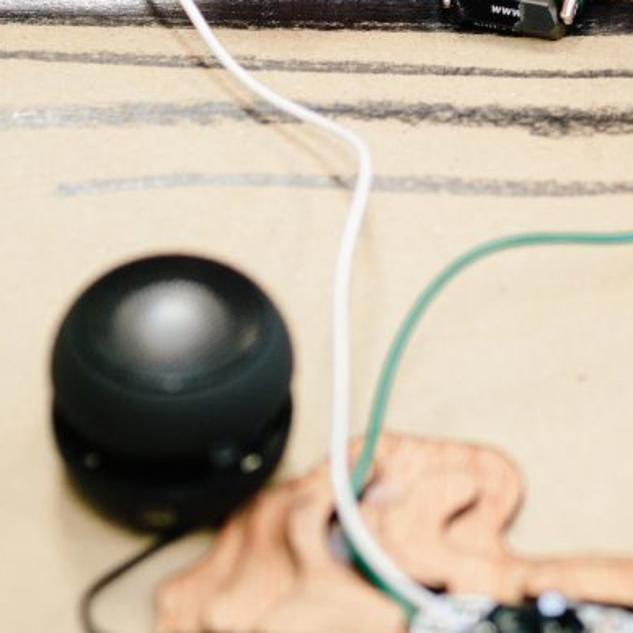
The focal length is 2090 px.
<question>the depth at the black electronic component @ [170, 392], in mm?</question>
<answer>441 millimeters.</answer>
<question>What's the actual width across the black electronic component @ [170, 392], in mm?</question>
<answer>51 millimeters.</answer>
